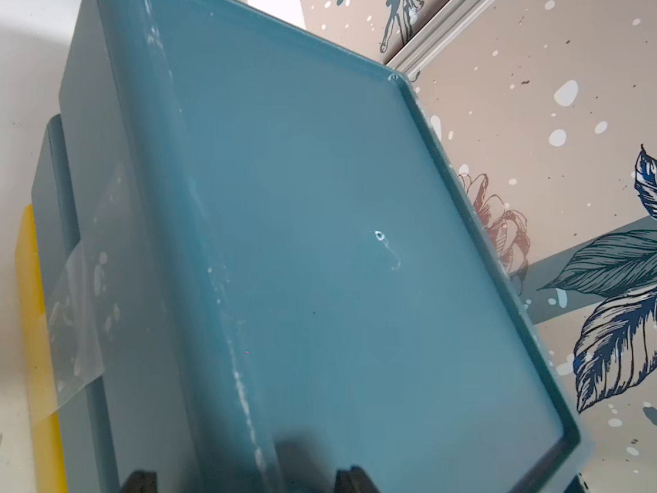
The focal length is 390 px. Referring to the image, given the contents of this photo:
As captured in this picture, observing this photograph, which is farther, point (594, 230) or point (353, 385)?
point (594, 230)

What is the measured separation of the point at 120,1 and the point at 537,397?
0.228 meters

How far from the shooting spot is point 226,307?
9.8 cm

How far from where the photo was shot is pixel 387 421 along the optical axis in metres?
0.130

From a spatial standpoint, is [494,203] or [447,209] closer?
[447,209]

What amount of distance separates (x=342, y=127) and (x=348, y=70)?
4.5 cm

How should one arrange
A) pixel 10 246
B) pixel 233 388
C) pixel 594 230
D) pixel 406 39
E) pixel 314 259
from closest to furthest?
pixel 233 388
pixel 314 259
pixel 10 246
pixel 594 230
pixel 406 39

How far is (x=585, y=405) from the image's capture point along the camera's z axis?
72.0 centimetres

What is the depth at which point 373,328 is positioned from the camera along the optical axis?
0.472 ft

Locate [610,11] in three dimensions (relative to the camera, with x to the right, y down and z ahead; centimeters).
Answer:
(39.6, -31.8, 68.5)

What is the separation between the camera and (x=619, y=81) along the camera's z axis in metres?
0.681

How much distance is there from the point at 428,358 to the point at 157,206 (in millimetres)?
113

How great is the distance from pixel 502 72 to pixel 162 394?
0.820 meters

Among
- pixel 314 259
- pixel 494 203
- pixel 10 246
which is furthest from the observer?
pixel 494 203

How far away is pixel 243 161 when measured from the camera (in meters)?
0.130

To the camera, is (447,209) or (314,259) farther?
(447,209)

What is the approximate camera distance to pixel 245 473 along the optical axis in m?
0.082

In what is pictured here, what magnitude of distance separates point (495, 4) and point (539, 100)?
0.596 ft

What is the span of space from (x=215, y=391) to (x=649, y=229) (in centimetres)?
74.6

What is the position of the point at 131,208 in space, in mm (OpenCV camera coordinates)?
(-58, -10, 107)

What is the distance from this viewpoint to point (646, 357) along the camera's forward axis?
0.674 m

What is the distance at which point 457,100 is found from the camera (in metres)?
0.824

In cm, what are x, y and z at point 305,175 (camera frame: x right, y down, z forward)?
(-1.0, -2.5, 15.0)
